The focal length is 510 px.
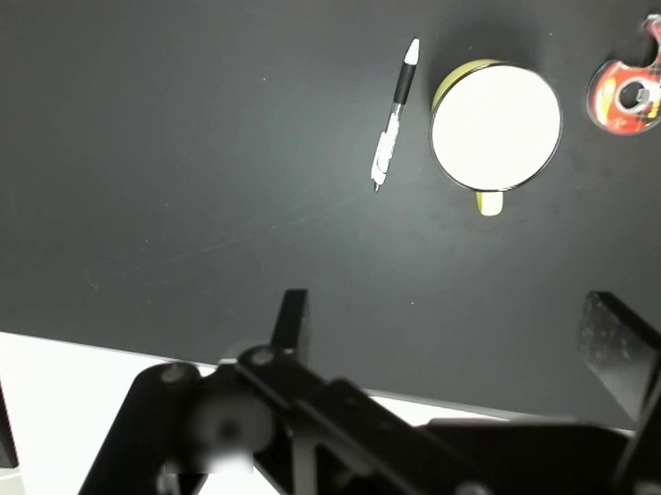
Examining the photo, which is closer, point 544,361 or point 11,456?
point 544,361

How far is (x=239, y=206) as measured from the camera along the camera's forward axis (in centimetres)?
51.7

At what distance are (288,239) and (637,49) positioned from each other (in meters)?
0.355

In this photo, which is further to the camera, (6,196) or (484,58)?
(6,196)

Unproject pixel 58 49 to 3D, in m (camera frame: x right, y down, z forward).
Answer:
(-0.247, -0.181, 0.474)

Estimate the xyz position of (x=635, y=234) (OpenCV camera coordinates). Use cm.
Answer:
(29.4, -1.3, 47.3)

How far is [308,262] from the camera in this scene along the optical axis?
21.04 inches

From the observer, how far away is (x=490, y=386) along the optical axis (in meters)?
0.571

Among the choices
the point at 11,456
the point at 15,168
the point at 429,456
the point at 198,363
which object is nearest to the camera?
the point at 429,456

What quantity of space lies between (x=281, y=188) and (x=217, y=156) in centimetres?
6.8

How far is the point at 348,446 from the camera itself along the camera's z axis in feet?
0.268

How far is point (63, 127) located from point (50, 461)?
496mm

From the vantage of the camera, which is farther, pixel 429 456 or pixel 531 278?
pixel 531 278

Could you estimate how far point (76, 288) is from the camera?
0.589 m

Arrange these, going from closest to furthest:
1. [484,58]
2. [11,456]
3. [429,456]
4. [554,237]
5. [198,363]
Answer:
[429,456], [484,58], [554,237], [198,363], [11,456]

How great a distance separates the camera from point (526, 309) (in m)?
0.523

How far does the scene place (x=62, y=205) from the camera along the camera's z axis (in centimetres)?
54.4

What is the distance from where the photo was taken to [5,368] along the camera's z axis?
66.5cm

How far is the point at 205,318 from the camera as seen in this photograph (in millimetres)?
583

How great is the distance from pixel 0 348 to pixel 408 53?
1.978 ft

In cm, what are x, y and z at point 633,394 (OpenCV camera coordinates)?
(7.9, 3.8, 12.8)

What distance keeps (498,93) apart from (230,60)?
9.39 inches

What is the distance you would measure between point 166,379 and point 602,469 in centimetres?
8.3
